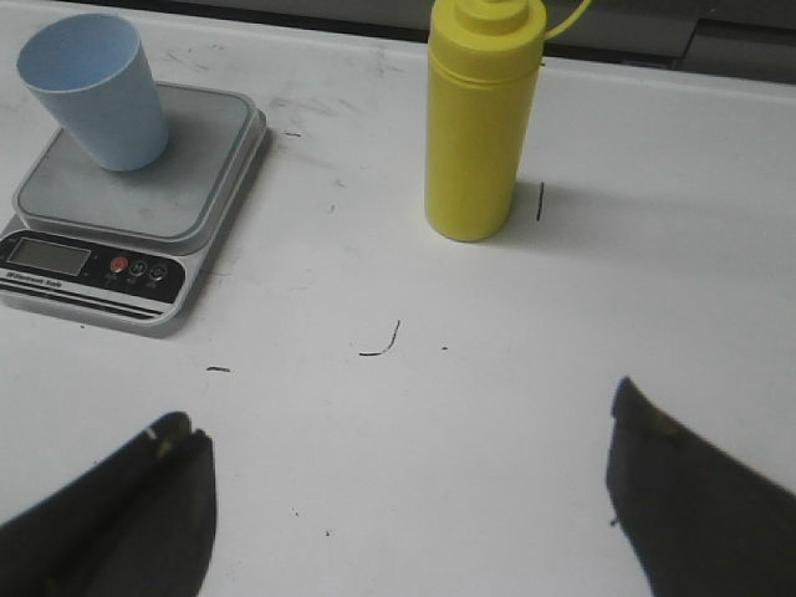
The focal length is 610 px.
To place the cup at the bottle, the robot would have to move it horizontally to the right in the image.
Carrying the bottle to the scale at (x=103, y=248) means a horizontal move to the left in the frame.
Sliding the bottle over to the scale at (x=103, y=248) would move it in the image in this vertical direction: down.
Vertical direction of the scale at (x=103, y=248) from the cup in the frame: down
